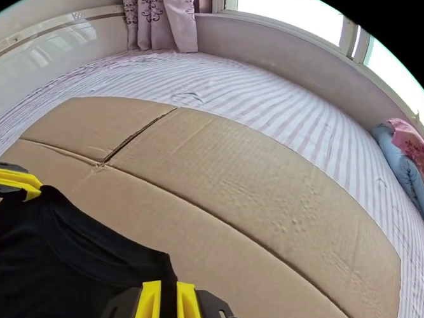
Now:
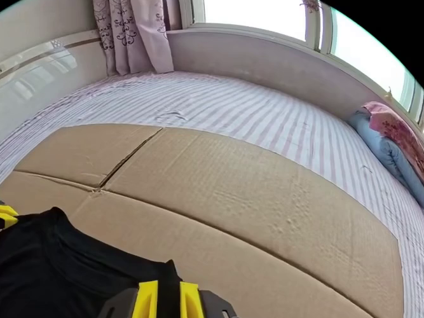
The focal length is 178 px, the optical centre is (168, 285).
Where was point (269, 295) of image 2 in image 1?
[262, 294]
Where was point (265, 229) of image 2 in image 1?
[268, 226]
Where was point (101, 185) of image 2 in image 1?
[105, 160]
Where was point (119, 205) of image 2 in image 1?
[122, 183]
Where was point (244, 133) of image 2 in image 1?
[261, 124]
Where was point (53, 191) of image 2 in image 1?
[56, 162]
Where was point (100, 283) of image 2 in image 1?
[93, 262]
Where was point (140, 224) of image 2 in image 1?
[140, 205]
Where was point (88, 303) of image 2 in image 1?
[80, 281]
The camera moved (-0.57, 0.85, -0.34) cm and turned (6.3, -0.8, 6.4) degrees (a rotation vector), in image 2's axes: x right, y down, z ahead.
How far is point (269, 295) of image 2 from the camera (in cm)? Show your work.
In image 1: (262, 294)
Lens distortion: too large to triangulate
Estimated depth ≈ 22.6 cm
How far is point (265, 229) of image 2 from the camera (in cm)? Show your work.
In image 1: (268, 226)
Lens distortion: too large to triangulate
Estimated depth ≈ 25.7 cm
